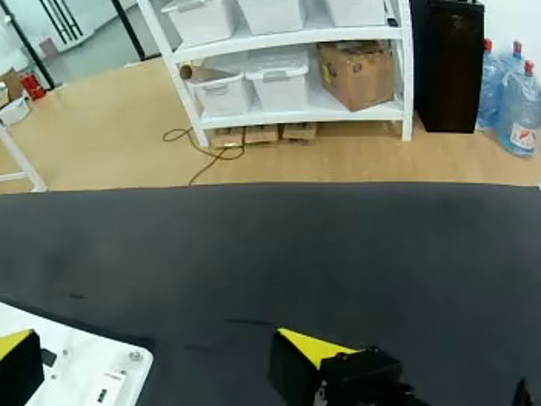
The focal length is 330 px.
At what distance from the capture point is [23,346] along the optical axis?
0.070m

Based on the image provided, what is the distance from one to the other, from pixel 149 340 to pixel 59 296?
15.1 centimetres

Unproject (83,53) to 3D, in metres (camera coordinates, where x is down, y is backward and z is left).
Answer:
(-1.714, -2.866, 1.905)

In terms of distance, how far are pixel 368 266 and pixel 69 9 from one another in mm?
3611

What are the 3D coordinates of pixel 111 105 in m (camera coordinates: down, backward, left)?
(-0.855, -2.422, 1.289)

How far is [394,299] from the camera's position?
271mm

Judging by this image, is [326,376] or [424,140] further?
[424,140]

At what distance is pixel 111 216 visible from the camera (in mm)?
411

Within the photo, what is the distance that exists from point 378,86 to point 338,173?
463mm

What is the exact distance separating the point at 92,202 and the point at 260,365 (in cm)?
35.6

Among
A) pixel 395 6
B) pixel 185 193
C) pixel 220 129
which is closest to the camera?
pixel 185 193

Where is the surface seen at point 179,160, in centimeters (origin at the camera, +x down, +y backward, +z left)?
(-23.0, -168.5, 48.2)

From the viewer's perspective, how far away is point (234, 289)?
303mm

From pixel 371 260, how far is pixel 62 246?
15.53 inches

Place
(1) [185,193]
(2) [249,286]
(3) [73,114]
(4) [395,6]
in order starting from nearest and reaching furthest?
(2) [249,286] < (1) [185,193] < (4) [395,6] < (3) [73,114]

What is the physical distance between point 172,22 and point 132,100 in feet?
4.285

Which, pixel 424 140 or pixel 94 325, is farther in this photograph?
pixel 424 140

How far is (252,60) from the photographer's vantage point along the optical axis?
5.053 ft

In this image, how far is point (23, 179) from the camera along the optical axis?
6.265ft

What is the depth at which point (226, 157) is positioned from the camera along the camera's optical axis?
1636 millimetres

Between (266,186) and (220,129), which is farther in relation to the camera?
(220,129)

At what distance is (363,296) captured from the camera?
0.278 meters

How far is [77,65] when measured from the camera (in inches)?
117.06
